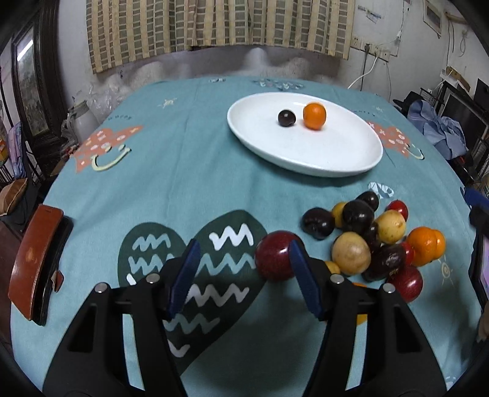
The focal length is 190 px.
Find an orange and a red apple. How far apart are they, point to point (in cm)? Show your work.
Orange: at (314, 116), depth ≈ 27.4 cm
Red apple: at (273, 256), depth ≈ 12.7 cm
Offset across the image ≈ 19.5 cm
Depth offset = 27.4 - 12.7 = 14.7 cm
Total distance = √(offset across the image² + depth offset²) = √(19.5² + 14.7²) = 24.4 cm
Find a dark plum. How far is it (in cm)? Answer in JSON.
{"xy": [286, 118], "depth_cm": 28.9}
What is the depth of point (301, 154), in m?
0.25
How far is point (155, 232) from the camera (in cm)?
16.2
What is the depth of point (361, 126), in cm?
28.7
